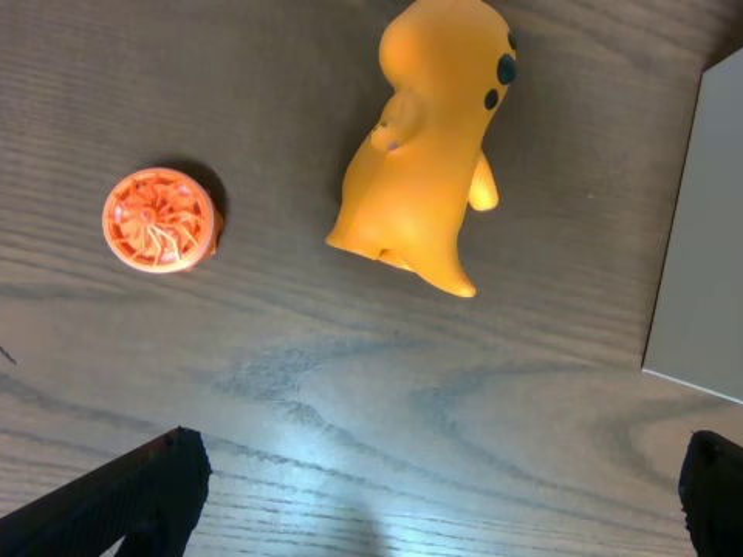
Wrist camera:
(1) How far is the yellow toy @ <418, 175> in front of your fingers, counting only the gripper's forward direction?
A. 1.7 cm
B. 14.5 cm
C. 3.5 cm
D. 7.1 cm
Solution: B
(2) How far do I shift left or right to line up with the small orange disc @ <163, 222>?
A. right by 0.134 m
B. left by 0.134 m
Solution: B
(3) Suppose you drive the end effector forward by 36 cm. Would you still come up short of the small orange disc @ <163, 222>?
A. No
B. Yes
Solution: A
